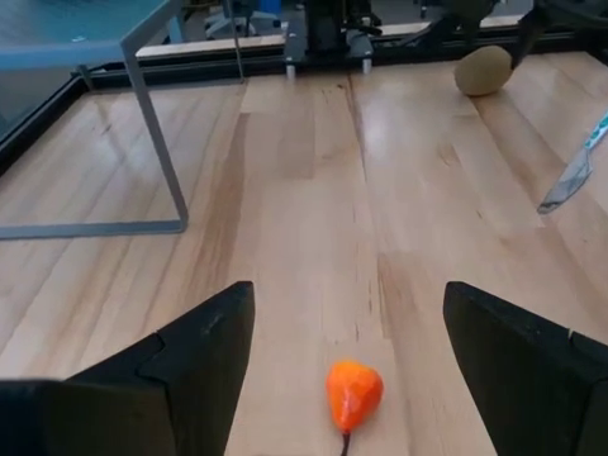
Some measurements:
Query: Which of these two is further from the camera: the spot at (200, 63), the spot at (202, 180)?
Result: The farther one is the spot at (200, 63).
Query: Give me the range from the camera to the spot at (114, 131). Answer in cm.
Result: I'd say 50.4 cm.
Query: Who's farther from the camera here, the spot at (388, 437) or the spot at (531, 42)?
Result: The more distant is the spot at (531, 42).
Query: When you look at this picture and think about how far things are from the camera, which would you say is nearer, the spot at (441, 141) or the spot at (153, 376)?
Result: Pretty sure it's the spot at (153, 376).
